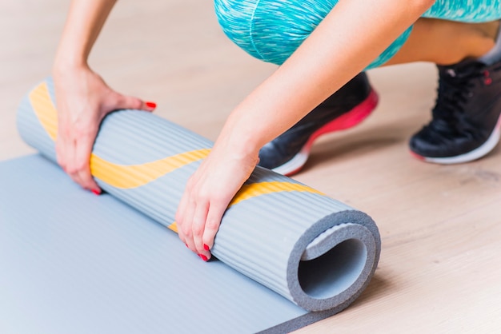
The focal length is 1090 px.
Report the point-to-point distance between the rolled yoga mat @ 251,222 and the black sneaker @ 319,125.
Answer: 0.43 metres.
